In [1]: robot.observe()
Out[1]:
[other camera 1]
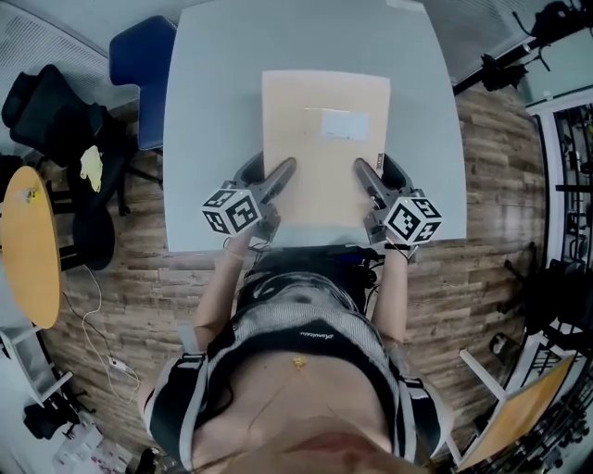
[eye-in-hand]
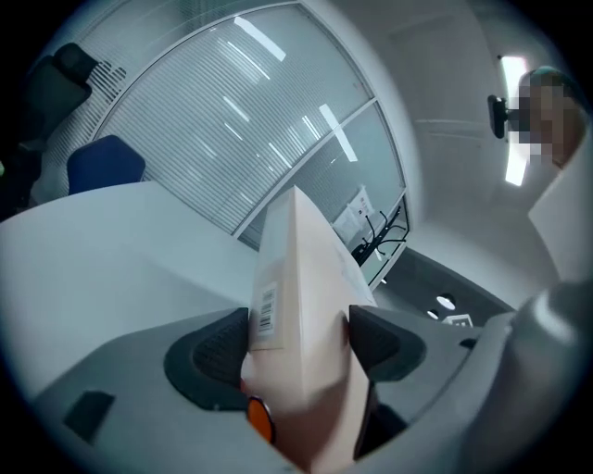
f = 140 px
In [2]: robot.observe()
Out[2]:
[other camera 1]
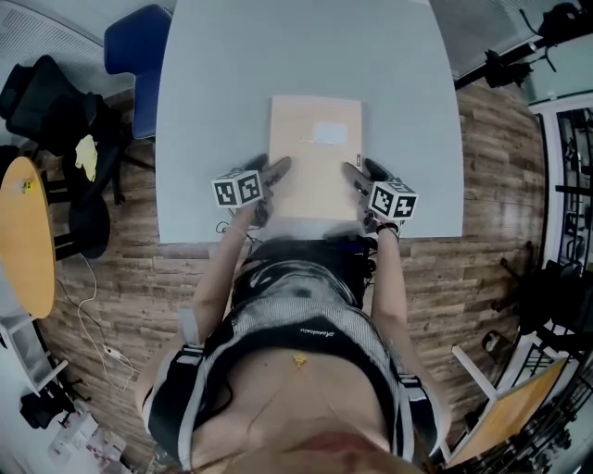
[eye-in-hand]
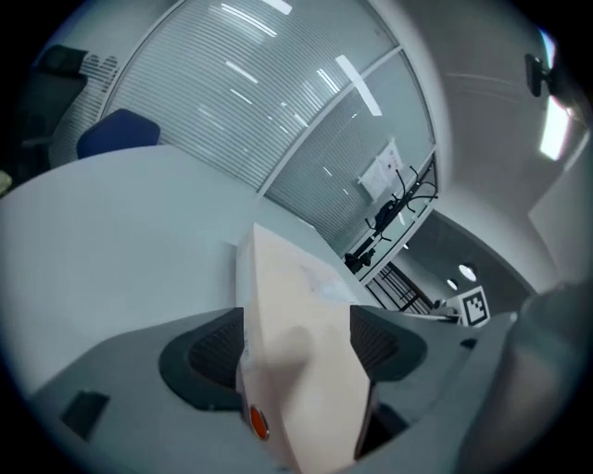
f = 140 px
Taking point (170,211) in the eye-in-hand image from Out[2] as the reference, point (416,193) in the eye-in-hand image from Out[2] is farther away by 121 centimetres.
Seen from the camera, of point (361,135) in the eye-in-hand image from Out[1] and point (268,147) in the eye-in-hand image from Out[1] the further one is point (361,135) in the eye-in-hand image from Out[1].
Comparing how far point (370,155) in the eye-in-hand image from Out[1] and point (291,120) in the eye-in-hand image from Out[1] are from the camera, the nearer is point (291,120) in the eye-in-hand image from Out[1].
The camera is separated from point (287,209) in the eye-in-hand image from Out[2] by 94 centimetres.
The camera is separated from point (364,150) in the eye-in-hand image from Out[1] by 99 centimetres.
